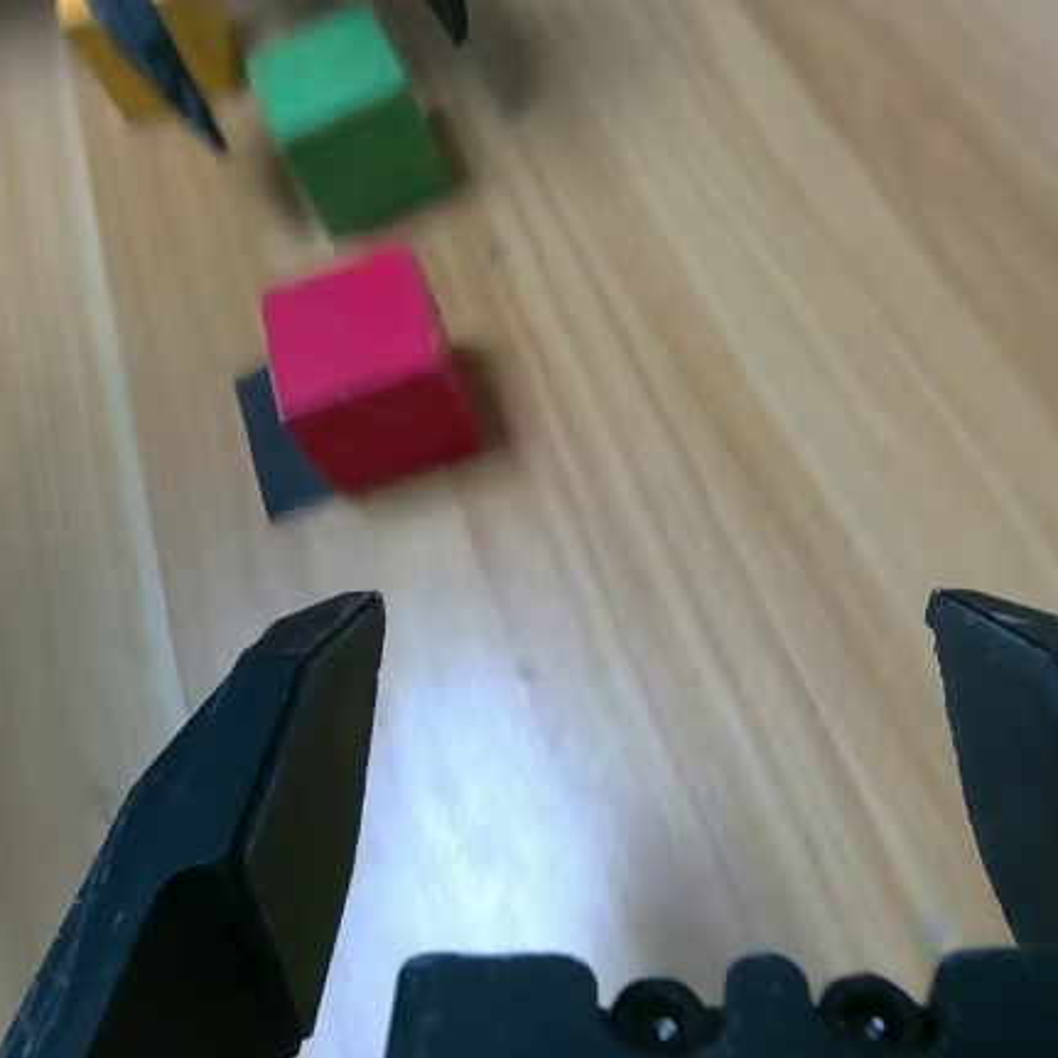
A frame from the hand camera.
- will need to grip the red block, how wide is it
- Probably around 40 mm.
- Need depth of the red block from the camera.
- The red block sits about 211 mm away.
